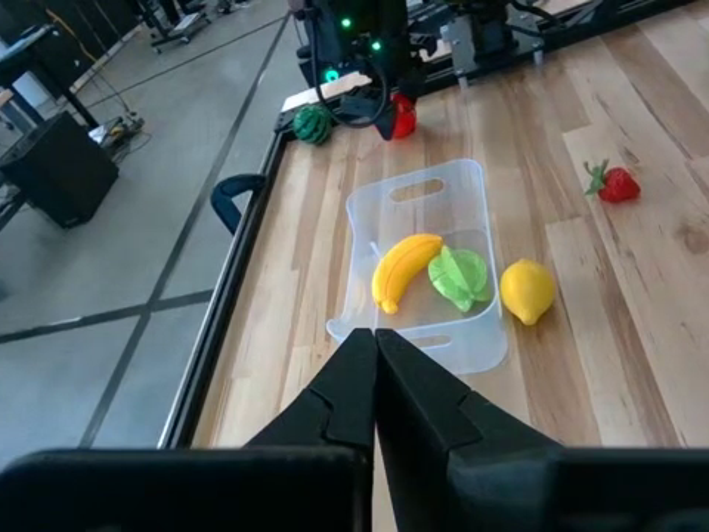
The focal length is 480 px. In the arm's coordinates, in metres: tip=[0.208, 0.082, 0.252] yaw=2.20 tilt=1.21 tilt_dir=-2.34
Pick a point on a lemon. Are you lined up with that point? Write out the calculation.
Lemon: at (529, 288)
Spot straight below the gripper: below the image
Error right in the image ≈ 0.053 m
Error up in the image ≈ 0.212 m
Image right, in the arm's axes = (cos(yaw), sin(yaw)) = (cos(2.20), sin(2.20)) = (-0.589, 0.808)
Image up, in the arm's axes = (-sin(yaw), cos(yaw)) = (-0.808, -0.589)
Move = error right · image right + error up · image up = 0.053 · (-0.589, 0.808) + 0.212 · (-0.808, -0.589) = (-0.203, -0.082) m
Goal = tip + move = (0.208, 0.082) + (-0.203, -0.082) = (0.005, 0.000) m
Length of the move = √((-0.203)² + (-0.082)²) = 0.219 m
Lined up (within 0.02 m)? 0.219 ≥ 0.02, so no
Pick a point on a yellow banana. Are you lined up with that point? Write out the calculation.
Yellow banana: at (411, 256)
Spot straight below the gripper: below the image
Error right in the image ≈ -0.037 m
Error up in the image ≈ 0.284 m
Image right, in the arm's axes = (cos(yaw), sin(yaw)) = (cos(2.20), sin(2.20)) = (-0.589, 0.808)
Image up, in the arm's axes = (-sin(yaw), cos(yaw)) = (-0.808, -0.589)
Move = error right · image right + error up · image up = -0.037 · (-0.589, 0.808) + 0.284 · (-0.808, -0.589) = (-0.208, -0.197) m
Goal = tip + move = (0.208, 0.082) + (-0.208, -0.197) = (0.000, -0.115) m
Length of the move = √((-0.208)² + (-0.197)²) = 0.286 m
Lined up (within 0.02 m)? 0.286 ≥ 0.02, so no
